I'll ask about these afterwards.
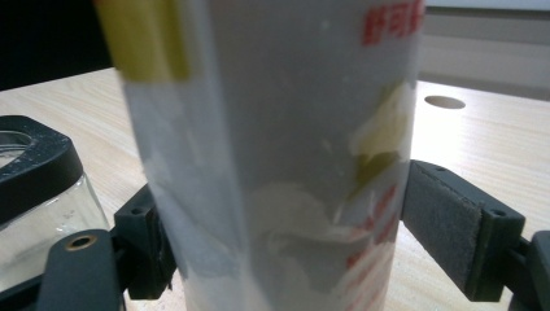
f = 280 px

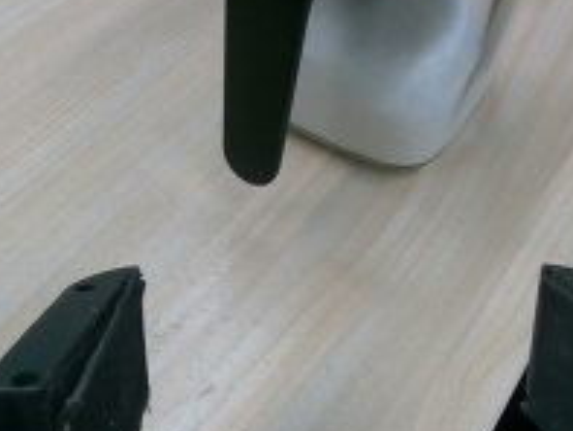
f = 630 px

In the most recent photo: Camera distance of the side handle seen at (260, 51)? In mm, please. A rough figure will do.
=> 133
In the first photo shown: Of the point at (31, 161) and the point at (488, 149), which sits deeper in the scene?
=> point at (488, 149)
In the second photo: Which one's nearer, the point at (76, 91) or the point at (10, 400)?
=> point at (10, 400)
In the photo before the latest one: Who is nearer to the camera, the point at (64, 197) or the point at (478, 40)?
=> point at (64, 197)
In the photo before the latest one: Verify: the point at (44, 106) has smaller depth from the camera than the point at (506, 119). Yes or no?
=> no
